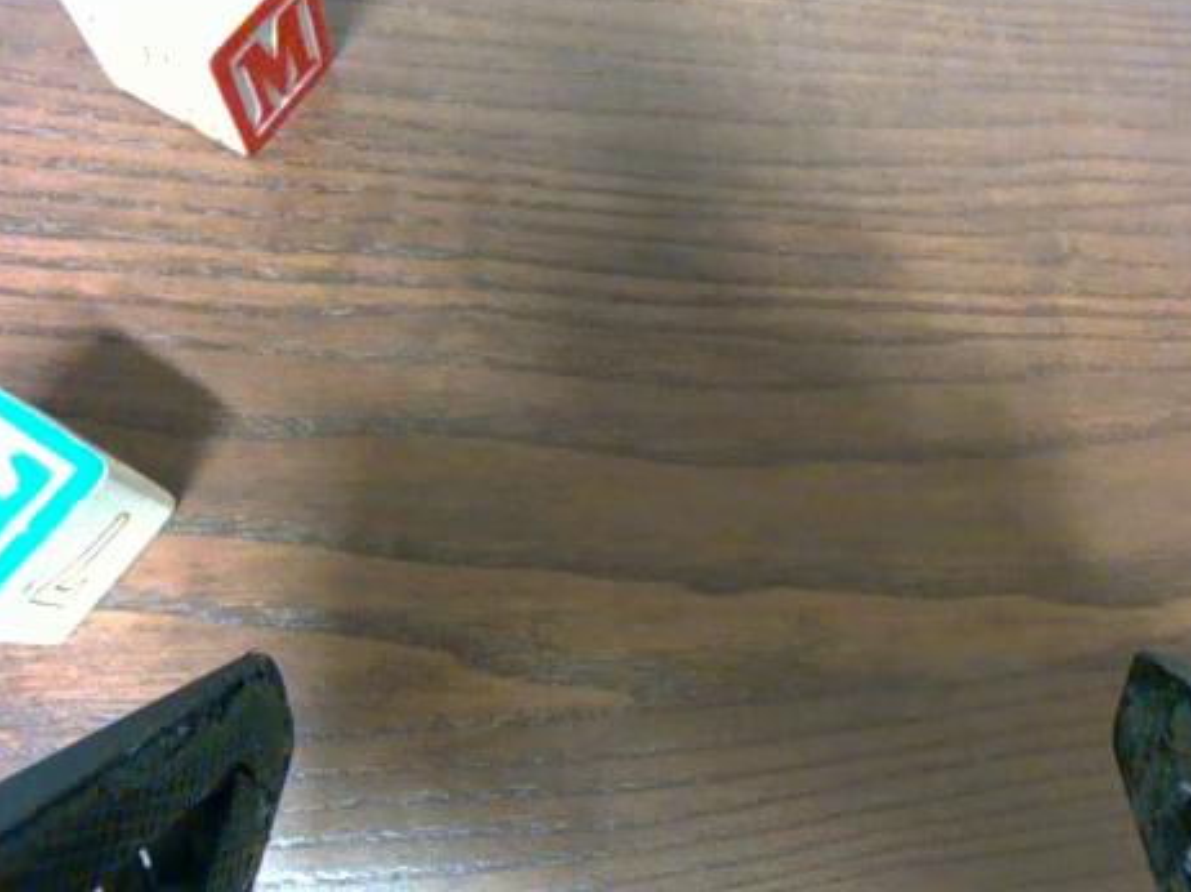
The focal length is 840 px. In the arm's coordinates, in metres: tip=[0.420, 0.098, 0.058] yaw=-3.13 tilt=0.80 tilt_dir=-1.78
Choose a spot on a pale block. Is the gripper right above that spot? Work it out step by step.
Pale block: pixel (16, 519)
Going straight down, the gripper lands at: (611, 727)
Gap right in the image ≈ -0.090 m
Gap up in the image ≈ 0.027 m
Image right, in the arm's axes = (cos(yaw), sin(yaw)) = (cos(-3.13), sin(-3.13)) = (-1.000, -0.012)
Image up, in the arm's axes = (-sin(yaw), cos(yaw)) = (0.012, -1.000)
Move = gap right × image right + gap up × image up = -0.090 × (-1.000, -0.012) + 0.027 × (0.012, -1.000) = (0.090, -0.026) m
Goal = tip + move = (0.420, 0.098) + (0.090, -0.026) = (0.510, 0.072) m
Length of the move = √(0.090² + (-0.026)²) = 0.094 m
Lined up (within 0.02 m)? 0.094 ≥ 0.02, so no
